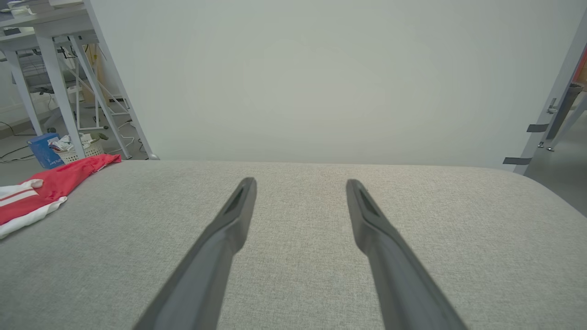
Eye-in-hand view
What depth would a depth sensor at the camera report for the spot at pixel column 455, row 163 (centimetres)?

61.1 centimetres

Please report the distance between the lens and the spot at pixel column 61, row 280. Answer in centimetres.

26.1 centimetres

How far off is the spot at pixel column 393, row 71 from whoever took this picture (centimetres)?

53.4 centimetres

Hey, which is nearer the camera, the spot at pixel column 380, row 17 or the spot at pixel column 438, row 174?

The spot at pixel column 438, row 174

